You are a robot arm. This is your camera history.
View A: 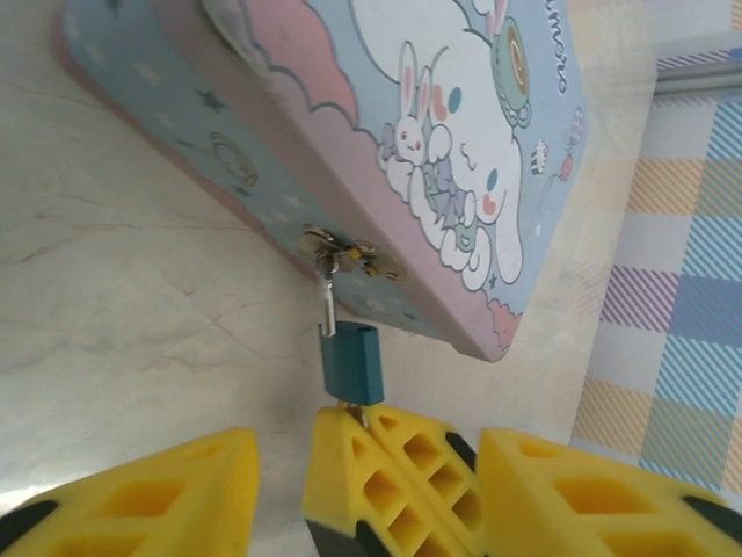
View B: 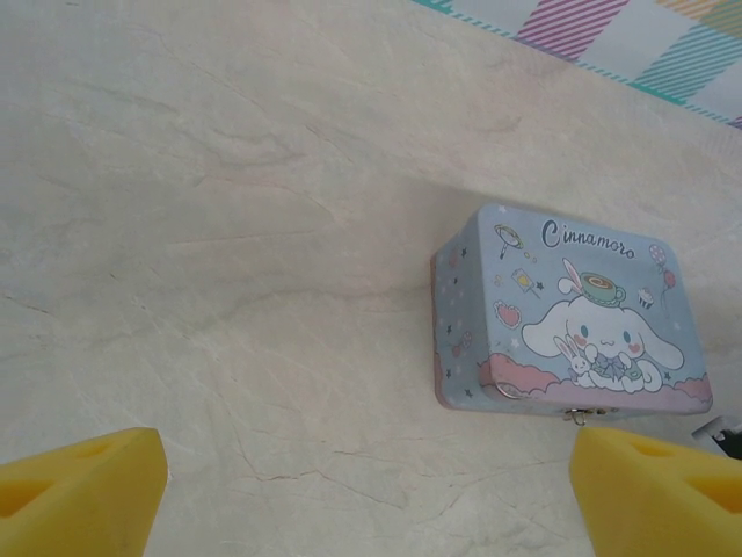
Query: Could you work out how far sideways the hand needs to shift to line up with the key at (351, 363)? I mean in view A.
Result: 5 millimeters to the left
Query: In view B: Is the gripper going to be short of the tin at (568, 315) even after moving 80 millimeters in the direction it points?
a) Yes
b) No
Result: a
